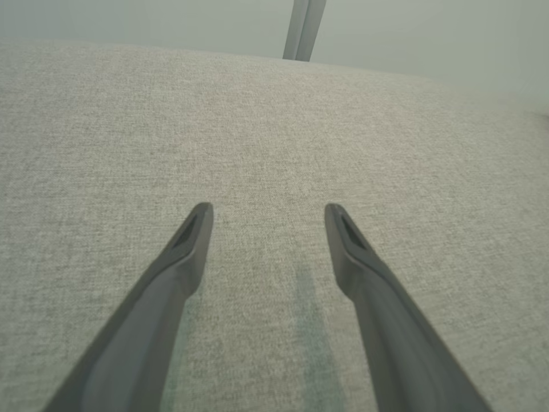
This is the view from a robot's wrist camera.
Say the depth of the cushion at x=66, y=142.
14.4 cm.
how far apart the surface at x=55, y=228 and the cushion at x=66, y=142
5.9 cm.
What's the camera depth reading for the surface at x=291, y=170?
16.8 cm.
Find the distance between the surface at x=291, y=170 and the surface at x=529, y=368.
14.3 cm.
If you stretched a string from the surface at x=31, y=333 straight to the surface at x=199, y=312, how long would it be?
5.6 cm.
